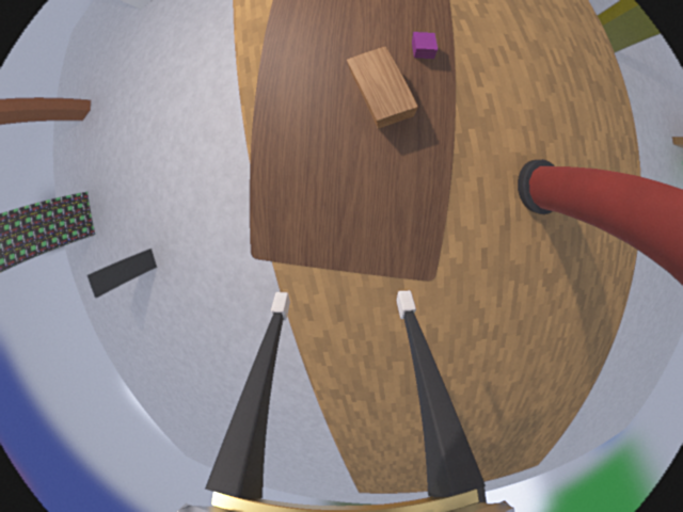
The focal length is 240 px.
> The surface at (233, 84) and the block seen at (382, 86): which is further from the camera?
the surface at (233, 84)
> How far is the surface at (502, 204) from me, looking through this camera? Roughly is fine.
32 centimeters
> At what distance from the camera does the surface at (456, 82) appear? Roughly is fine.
28 centimeters
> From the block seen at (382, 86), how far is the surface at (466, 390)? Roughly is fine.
60 centimeters
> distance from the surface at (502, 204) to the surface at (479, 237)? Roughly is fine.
7 centimeters
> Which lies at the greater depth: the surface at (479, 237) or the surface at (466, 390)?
the surface at (466, 390)
